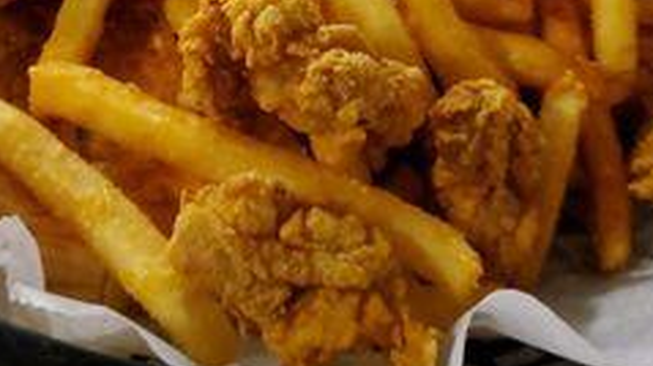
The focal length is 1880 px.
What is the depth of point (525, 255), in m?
0.37
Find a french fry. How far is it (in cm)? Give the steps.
Pixel: (249, 157)
Edges: (31, 75), (479, 260)
Apparent span = sqrt((479 - 31)^2 + (260 - 75)^2) = 485 px
Physical span ≈ 9.6 cm
Depth = focal length * physical span / apparent span = 1880 * 9.6 / 485 = 37.2 cm
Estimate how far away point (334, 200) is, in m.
0.36
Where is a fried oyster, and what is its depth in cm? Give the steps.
Pixel: (301, 277)
Edges: (184, 206), (438, 356)
Apparent span = sqrt((438 - 184)^2 + (356 - 206)^2) = 295 px
Physical span ≈ 5.5 cm
Depth = focal length * physical span / apparent span = 1880 * 5.5 / 295 = 35.1 cm
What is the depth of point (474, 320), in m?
0.36
